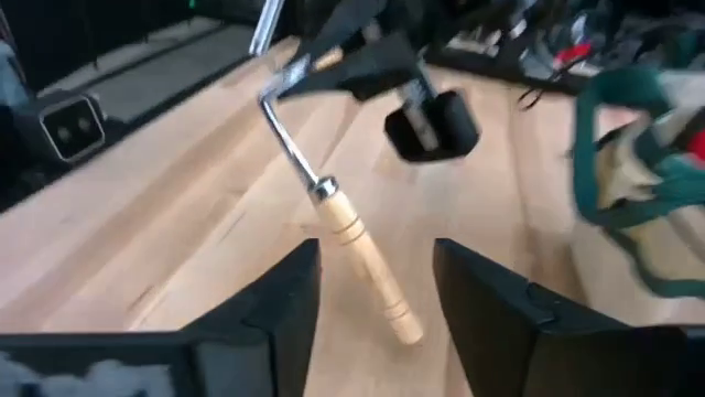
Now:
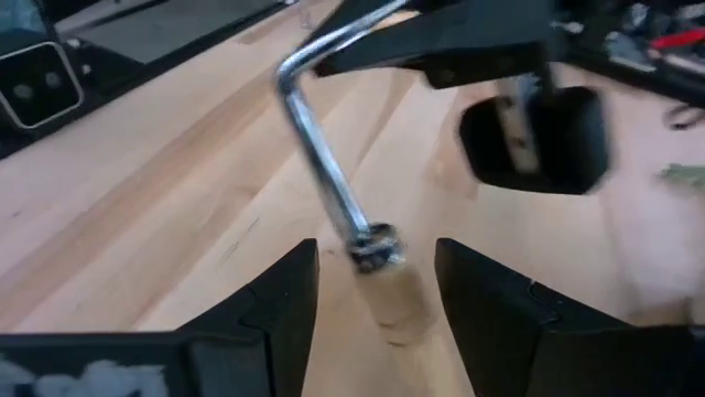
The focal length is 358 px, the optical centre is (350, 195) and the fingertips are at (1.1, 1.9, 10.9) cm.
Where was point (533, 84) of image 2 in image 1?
[420, 91]
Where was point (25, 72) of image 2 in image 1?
[66, 119]
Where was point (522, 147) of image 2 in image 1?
[424, 133]
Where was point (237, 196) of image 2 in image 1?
[228, 197]
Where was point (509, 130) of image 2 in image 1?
[414, 123]
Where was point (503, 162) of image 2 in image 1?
[417, 146]
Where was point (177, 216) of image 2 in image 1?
[184, 215]
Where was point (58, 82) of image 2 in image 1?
[87, 125]
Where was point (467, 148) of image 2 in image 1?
[392, 138]
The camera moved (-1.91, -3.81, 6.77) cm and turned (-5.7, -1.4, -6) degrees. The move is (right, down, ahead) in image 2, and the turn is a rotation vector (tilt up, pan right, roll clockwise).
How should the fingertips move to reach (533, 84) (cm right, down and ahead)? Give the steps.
In image 1: (420, 91)
Lens distortion: small
Without the rotation = (420, 91) rotated by (5.7, 1.4, 6) degrees = (445, 59)
Parallax in x = 445 - 533 = -88 px
Pixels from centre = 445 - 350 = 95 px
Depth = (focal length × move right - pixels from centre × move ahead) / parallax = (358 × (-1.91) - 95 × 6.77) / (-88) = (-683.78 - 643.15) / (-88) = -1326.93 / (-88) = 15.1 cm
Right of the camera = (x - centre x) × depth / focal length = (533 - 350) × 15.1 / 358 = 7.7 cm
Down from the camera = (y - centre y) × depth / focal length = (84 - 195) × 15.1 / 358 = -4.7 cm
Offset = (right, down, depth) - fingertips = (7.7, -4.7, 15.1) - (1.1, 1.9, 10.9) = (6.6, -6.6, 4.2) cm
Between the fingers? no
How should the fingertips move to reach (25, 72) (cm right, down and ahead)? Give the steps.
In image 1: (66, 119)
Lens distortion: small
Without the rotation = (66, 119) rotated by (5.7, 1.4, 6) degrees = (83, 53)
Parallax in x = 83 - 25 = 58 px
Pixels from centre = 83 - 350 = -267 px
Depth = (focal length × move right - pixels from centre × move ahead) / parallax = (358 × (-1.91) - (-267) × 6.77) / 58 = (-683.78 - (-1807.59)) / 58 = 1123.81 / 58 = 19.4 cm
Right of the camera ≈ -17.8 cm
Down from the camera ≈ -6.8 cm
Offset = (right, down, depth) - fingertips = (-17.8, -6.8, 19.4) - (1.1, 1.9, 10.9) = (-18.9, -8.7, 8.5) cm
Between the fingers? no
